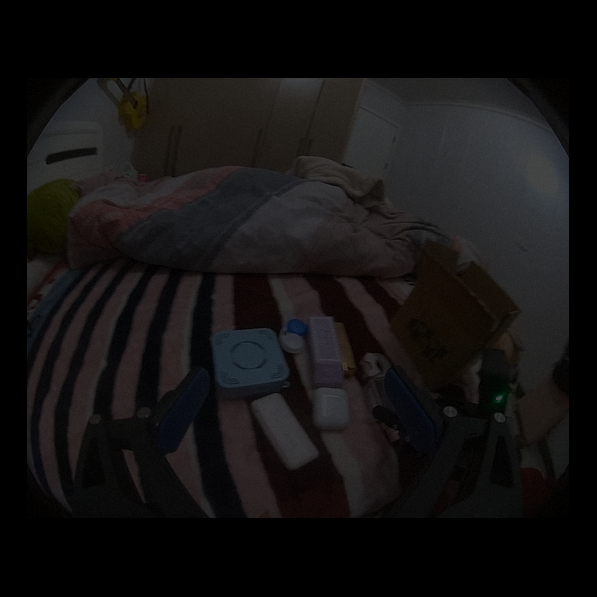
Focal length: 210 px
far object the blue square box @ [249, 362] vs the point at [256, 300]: the point at [256, 300]
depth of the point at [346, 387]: 0.251 meters
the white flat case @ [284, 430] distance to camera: 0.178 meters
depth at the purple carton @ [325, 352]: 0.256 meters
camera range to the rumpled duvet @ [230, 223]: 0.384 meters
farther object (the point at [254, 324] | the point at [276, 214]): the point at [276, 214]
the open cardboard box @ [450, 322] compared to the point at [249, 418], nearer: the point at [249, 418]
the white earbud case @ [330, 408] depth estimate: 0.210 meters
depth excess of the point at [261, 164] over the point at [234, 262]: 1.225 meters
